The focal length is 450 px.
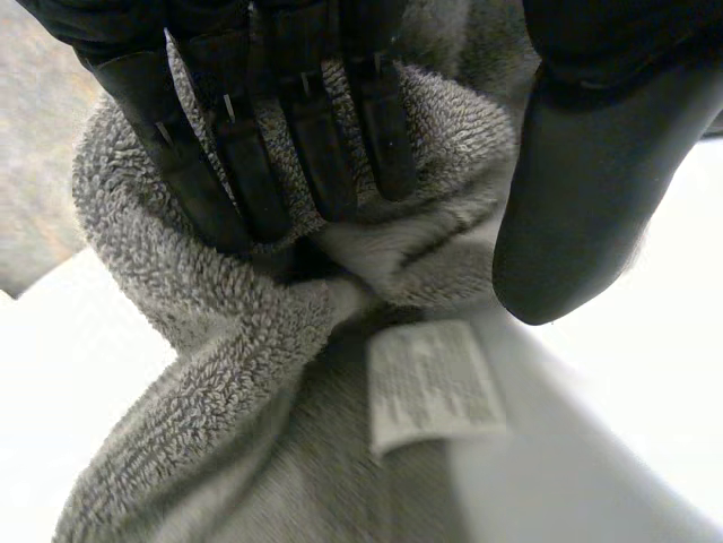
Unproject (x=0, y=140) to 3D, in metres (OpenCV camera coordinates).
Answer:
(-0.436, -0.162, 0.530)

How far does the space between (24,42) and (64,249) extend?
0.25 metres

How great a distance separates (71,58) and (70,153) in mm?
112

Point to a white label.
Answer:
[435,386]

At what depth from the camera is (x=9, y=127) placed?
20.77 inches

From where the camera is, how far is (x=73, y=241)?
0.60 meters

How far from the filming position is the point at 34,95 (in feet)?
1.72

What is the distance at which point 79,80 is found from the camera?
1.754ft

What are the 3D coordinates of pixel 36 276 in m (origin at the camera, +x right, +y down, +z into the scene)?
(-0.443, 0.002, 0.597)

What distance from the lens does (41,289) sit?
1.788 ft

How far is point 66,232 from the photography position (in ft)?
1.94

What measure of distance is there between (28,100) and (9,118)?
32 mm

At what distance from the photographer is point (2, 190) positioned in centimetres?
54.9

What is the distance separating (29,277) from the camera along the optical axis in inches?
23.41
